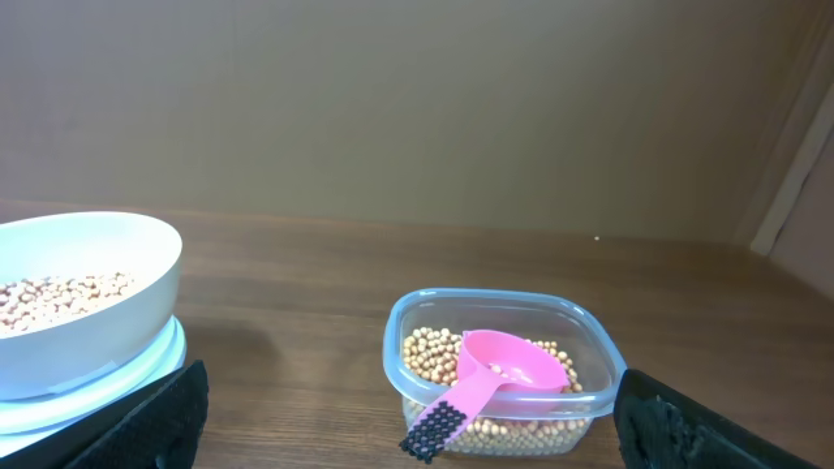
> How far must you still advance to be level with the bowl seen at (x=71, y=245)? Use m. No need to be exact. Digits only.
0.24
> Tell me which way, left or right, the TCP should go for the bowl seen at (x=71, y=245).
left
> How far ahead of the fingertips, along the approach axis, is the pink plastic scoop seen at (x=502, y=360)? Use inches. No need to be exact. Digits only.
7
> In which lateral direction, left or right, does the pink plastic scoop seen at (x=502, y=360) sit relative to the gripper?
right
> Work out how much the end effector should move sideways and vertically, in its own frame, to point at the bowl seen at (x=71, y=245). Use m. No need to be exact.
left by 0.29, then down by 0.08
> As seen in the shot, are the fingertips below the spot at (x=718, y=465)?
no
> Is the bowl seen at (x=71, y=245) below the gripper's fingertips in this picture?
no
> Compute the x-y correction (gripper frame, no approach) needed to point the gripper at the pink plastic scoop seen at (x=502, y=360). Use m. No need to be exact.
right by 0.07, then down by 0.15
